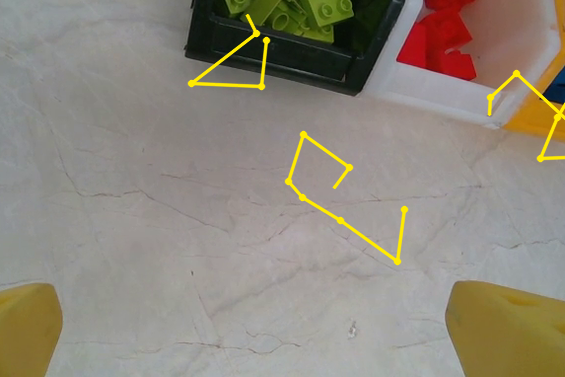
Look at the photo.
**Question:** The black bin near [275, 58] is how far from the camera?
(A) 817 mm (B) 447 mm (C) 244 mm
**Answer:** (C)

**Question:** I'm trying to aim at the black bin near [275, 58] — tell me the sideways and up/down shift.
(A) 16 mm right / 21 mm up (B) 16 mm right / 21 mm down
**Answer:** (A)

